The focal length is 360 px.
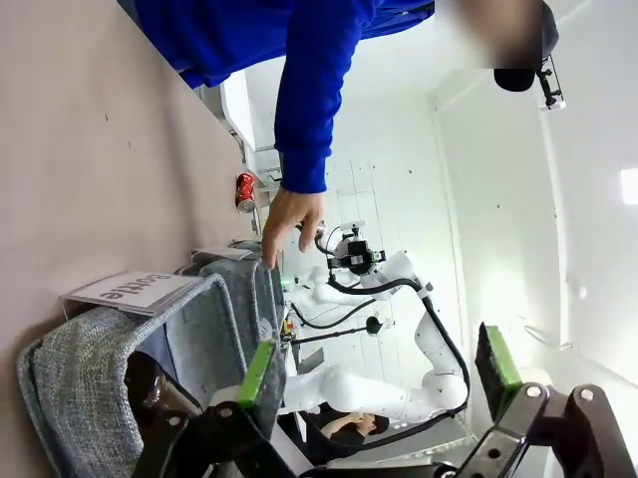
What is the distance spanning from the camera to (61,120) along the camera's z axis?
0.781ft

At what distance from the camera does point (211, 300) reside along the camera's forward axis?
0.42 meters

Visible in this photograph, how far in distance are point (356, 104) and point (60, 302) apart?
3850mm

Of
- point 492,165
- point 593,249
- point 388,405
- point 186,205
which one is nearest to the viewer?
point 186,205

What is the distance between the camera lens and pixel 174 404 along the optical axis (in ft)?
0.88

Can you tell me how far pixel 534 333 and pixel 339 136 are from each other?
267.9 centimetres

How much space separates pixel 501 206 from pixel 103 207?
2953mm

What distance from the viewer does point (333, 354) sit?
12.068ft

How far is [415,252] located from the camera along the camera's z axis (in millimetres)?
3732

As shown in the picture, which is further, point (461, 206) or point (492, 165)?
point (461, 206)

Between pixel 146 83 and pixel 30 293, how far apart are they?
1.163 feet

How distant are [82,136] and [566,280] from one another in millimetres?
2539

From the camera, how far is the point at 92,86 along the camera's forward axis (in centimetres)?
28.7

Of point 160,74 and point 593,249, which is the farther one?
point 593,249

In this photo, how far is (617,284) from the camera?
59.75 inches

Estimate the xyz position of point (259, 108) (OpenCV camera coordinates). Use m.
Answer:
(-0.609, -1.399, 3.493)

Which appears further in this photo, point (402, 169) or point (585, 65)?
point (402, 169)

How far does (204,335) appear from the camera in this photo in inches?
16.94

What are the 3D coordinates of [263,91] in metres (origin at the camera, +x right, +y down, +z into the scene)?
(-0.529, -1.466, 3.214)

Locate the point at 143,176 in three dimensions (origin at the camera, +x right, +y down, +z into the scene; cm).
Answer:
(-21.8, -8.4, 40.7)

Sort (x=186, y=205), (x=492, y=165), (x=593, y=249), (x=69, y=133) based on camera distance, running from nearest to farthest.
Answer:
(x=69, y=133)
(x=186, y=205)
(x=593, y=249)
(x=492, y=165)

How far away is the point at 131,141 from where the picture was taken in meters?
0.38

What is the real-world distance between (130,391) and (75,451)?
0.316ft
